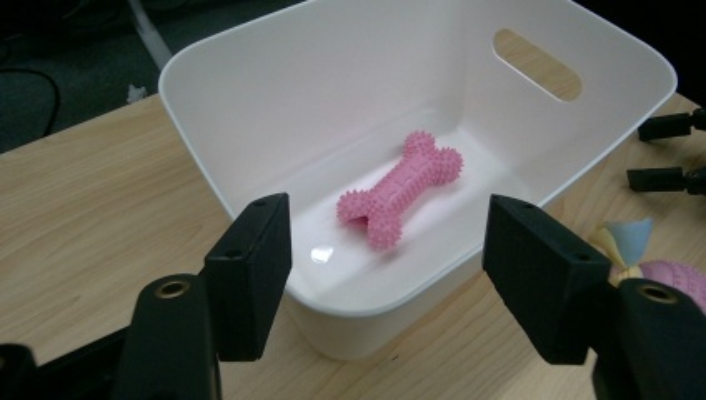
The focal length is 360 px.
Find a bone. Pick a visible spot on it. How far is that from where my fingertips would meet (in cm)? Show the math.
Where the fingertips would meet: pixel (383, 224), depth ~ 11.4 cm
Bone: pixel (400, 189), depth ~ 29.5 cm
Forward = object depth - fingertip depth = 29.5 - 11.4 = 18.1 cm
Right of the fingertips ~ 2.9 cm
Down from the fingertips ~ -1.7 cm
Distance = sqrt(forward**2 + right**2 + down**2) = sqrt(18.1**2 + 2.9**2 + (-1.7)**2) = 18.4 cm
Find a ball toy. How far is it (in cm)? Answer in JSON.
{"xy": [665, 270], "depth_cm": 25.0}
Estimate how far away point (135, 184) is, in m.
0.32
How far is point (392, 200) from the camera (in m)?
0.29
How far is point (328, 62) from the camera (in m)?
0.28
